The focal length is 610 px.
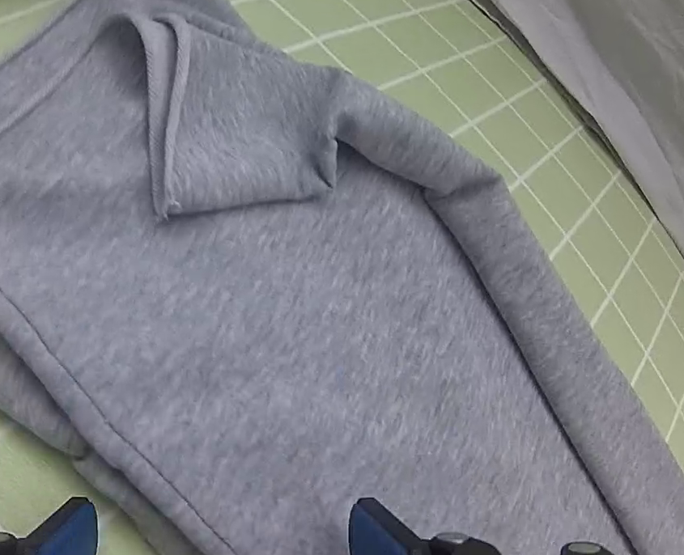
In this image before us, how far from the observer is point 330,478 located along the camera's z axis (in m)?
0.17

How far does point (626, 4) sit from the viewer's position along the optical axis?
320mm

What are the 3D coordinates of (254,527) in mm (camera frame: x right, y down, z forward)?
(-22, 67, 152)

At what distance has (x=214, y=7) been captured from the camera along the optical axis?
0.794ft

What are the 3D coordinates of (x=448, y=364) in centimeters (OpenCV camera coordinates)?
(3.9, 3.1, 21.6)

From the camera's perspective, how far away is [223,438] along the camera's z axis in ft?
0.53

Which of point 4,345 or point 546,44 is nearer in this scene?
point 4,345

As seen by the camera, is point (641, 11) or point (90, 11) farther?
point (641, 11)

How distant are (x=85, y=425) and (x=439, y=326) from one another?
13.4 cm

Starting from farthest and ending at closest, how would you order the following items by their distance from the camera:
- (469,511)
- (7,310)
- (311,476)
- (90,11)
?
(90,11) → (469,511) → (311,476) → (7,310)

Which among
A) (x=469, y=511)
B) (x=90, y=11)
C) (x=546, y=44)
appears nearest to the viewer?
(x=469, y=511)

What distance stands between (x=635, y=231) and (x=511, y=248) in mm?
147

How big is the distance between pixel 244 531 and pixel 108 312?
73mm

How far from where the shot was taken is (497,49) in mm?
359

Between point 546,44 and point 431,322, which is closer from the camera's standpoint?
point 431,322

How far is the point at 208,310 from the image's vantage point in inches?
7.04

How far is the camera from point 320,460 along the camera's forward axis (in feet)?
0.56

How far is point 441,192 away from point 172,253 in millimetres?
115

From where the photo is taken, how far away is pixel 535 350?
0.788 feet

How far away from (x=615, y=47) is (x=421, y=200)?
0.21 metres

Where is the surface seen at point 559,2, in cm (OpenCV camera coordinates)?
(15.0, -18.3, 35.3)

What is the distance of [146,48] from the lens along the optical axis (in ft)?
0.68

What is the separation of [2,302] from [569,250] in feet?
0.84
